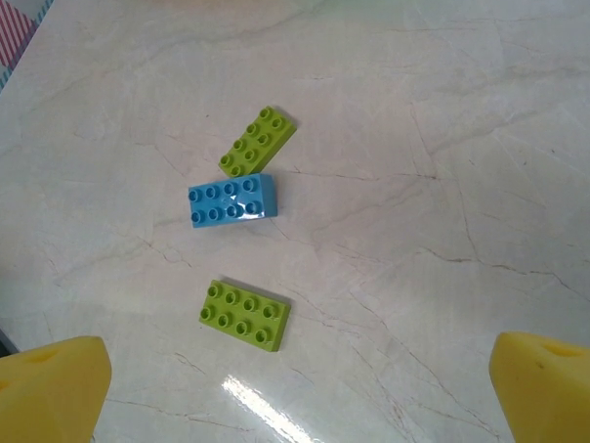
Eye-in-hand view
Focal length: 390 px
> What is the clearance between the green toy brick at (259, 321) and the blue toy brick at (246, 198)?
Roughly 40 millimetres
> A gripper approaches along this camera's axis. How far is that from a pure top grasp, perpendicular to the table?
Roughly 30 degrees
